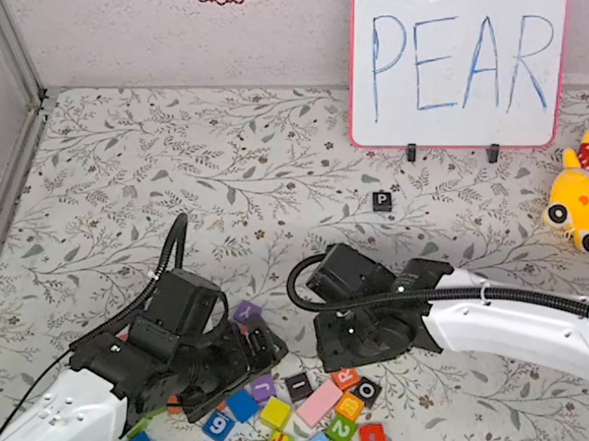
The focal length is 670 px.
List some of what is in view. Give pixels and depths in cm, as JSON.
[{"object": "green 2 letter block", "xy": [342, 429], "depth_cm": 83.9}, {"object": "black I letter block", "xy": [298, 386], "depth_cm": 87.4}, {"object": "pink framed whiteboard", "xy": [443, 56], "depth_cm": 108.3}, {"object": "red cube block", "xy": [373, 436], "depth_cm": 82.3}, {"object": "long pink block", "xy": [327, 395], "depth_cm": 87.5}, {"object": "black O letter block", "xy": [368, 391], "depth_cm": 87.2}]
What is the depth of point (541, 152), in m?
1.152
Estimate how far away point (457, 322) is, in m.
0.587
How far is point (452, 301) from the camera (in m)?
0.595
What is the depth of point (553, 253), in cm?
102.1
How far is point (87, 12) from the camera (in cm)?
114.6
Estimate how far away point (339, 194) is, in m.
1.089
